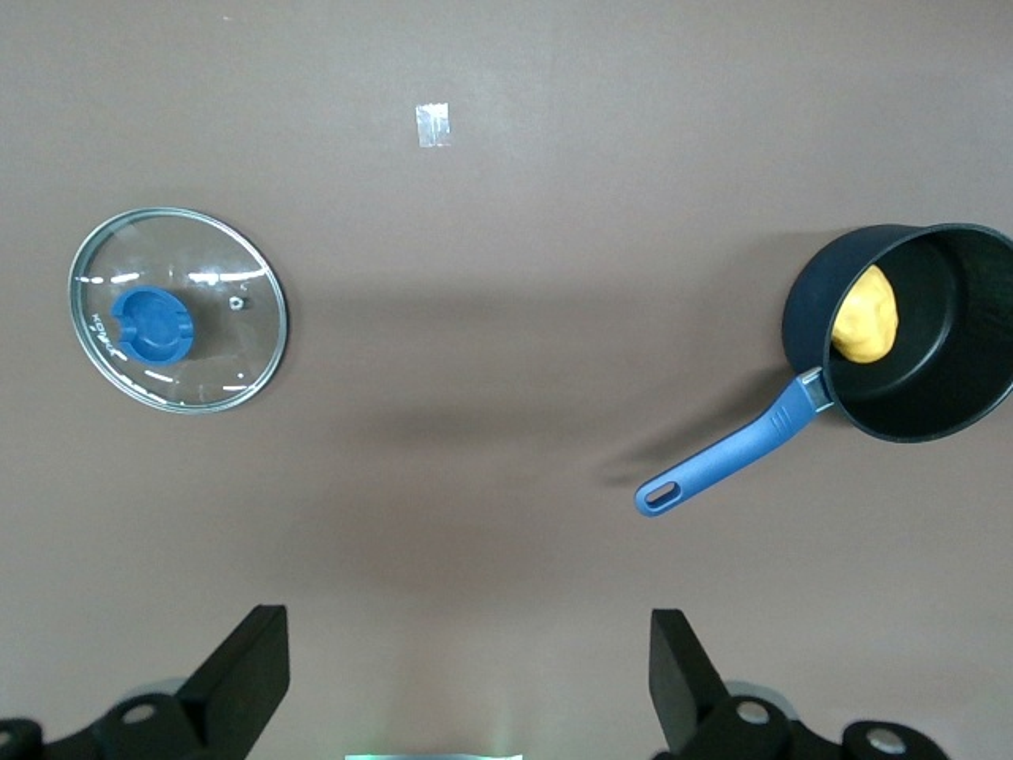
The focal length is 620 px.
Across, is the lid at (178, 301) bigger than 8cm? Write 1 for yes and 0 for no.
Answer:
1
